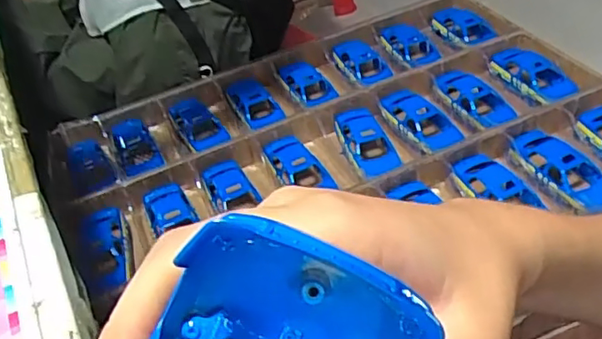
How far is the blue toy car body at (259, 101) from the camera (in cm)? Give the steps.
Endpoints: (235, 82), (269, 125)
Real size ≈ 7.3 cm
Apparent size = √((269 - 235)² + (125 - 82)²) = 55 px
Focal length ≈ 580 px
Distance = focal length · real size / apparent size = 580 · 7.3 / 55 = 77.0 cm
